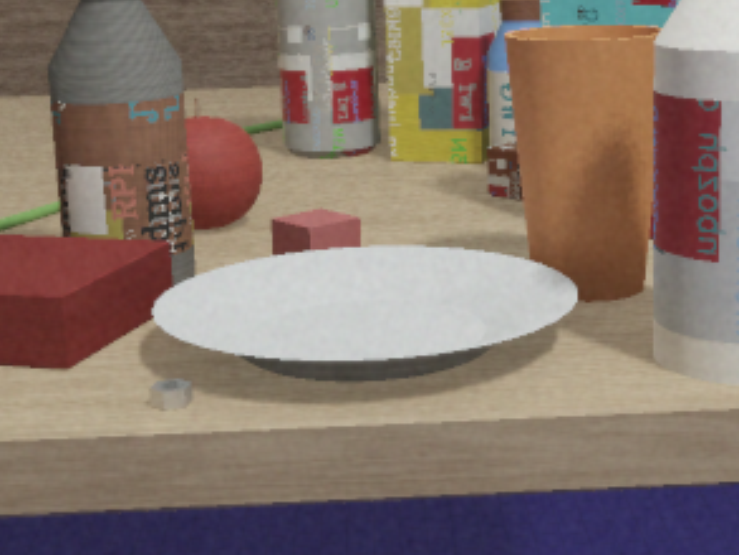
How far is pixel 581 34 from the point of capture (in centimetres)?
65.0

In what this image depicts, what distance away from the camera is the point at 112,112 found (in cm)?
64.5

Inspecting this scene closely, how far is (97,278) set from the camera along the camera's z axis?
22.87 inches

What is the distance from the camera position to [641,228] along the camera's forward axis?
62.2cm

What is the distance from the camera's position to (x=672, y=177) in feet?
1.687

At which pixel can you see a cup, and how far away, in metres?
(586, 150), 0.602 metres

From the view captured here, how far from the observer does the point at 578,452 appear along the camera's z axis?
50.1 cm

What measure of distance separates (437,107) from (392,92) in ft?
0.104

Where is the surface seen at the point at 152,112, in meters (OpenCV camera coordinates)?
(-0.094, -0.072, 0.652)

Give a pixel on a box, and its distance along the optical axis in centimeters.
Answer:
(445, 11), 92.6 centimeters

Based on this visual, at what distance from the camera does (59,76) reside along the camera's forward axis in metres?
0.650

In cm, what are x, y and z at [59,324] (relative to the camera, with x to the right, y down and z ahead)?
(-11.5, 1.7, 55.9)

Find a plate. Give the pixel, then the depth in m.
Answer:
[366,309], 0.613 m

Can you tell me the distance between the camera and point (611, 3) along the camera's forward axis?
711 millimetres
